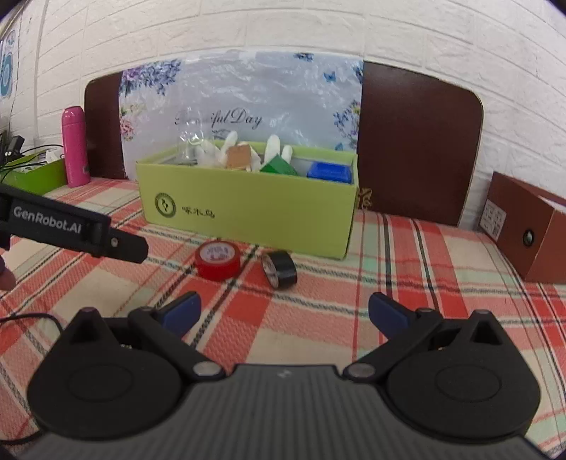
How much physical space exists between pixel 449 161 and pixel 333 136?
0.197 m

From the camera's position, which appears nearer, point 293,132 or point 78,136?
point 293,132

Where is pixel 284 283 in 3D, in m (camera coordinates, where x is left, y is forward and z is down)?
(-0.001, 0.235, 0.050)

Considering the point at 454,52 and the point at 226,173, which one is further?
the point at 454,52

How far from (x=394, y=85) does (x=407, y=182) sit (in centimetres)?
15.7

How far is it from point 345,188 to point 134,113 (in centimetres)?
45.8

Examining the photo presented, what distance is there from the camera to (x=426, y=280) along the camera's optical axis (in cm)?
26.0

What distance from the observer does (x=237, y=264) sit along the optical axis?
25.7 cm

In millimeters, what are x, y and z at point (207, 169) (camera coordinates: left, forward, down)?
(83, 273, -65)

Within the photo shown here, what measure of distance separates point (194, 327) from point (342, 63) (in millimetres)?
394

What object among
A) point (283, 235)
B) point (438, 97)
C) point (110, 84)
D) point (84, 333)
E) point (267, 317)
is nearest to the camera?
point (84, 333)

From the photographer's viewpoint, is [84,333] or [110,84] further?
[110,84]

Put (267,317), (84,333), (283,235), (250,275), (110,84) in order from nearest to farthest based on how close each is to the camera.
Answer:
(84,333) < (267,317) < (250,275) < (283,235) < (110,84)

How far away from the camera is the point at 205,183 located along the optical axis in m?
0.282

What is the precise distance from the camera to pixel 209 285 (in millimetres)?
242

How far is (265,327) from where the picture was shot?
0.667 feet

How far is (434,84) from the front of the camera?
12.35 inches

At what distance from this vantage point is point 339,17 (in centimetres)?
31.8

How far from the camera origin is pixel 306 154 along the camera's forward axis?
39.3 cm

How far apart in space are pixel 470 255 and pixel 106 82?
2.554 feet

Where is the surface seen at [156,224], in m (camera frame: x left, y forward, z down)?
(0.175, 0.334, -0.006)

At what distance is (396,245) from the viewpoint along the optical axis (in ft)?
1.048

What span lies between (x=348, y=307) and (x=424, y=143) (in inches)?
11.46
